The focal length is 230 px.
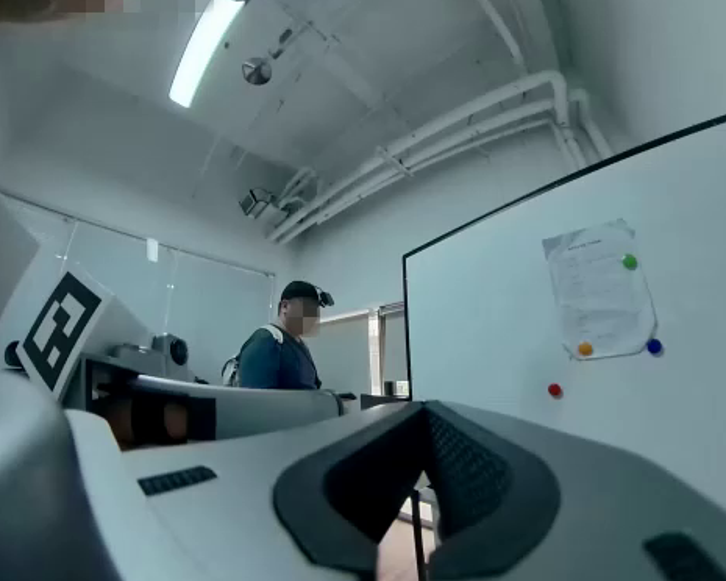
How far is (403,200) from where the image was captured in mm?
2091

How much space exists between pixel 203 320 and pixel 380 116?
2.899 metres

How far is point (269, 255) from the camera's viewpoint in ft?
10.395

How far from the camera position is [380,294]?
2123mm

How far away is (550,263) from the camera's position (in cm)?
44.3

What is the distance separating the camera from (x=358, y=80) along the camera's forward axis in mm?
1744

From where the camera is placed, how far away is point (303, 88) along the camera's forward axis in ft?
6.354

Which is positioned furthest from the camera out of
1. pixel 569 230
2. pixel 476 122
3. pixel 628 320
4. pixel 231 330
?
pixel 231 330

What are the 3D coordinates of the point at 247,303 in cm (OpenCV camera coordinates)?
(-143.7, 16.0, 290.8)

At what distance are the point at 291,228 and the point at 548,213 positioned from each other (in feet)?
9.704

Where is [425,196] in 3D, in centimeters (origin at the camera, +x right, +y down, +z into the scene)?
(51.7, -83.0, 191.4)

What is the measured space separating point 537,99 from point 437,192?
1066 millimetres

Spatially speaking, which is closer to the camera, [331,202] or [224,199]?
[331,202]

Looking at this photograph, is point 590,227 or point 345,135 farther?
point 345,135

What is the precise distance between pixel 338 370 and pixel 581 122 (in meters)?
3.047

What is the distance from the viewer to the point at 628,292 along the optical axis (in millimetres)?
287

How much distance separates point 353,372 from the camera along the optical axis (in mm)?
2304

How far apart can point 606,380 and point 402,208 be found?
203.4cm

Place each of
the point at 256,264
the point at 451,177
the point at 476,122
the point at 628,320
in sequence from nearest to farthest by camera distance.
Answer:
the point at 628,320 < the point at 476,122 < the point at 451,177 < the point at 256,264

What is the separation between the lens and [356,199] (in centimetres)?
225.1

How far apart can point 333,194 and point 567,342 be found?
88.48 inches

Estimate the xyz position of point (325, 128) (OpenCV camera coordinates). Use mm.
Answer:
(-481, -1751, 2343)

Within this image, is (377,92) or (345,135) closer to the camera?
(377,92)
